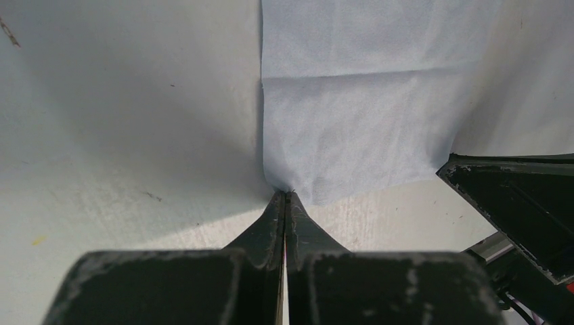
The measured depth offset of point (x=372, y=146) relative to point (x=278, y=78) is 4 centimetres.
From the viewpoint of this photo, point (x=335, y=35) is 13 centimetres away.
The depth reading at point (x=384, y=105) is 16 centimetres.
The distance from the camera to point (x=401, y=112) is 16 centimetres.
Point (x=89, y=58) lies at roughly 9 centimetres from the camera.
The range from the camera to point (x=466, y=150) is 21 centimetres.
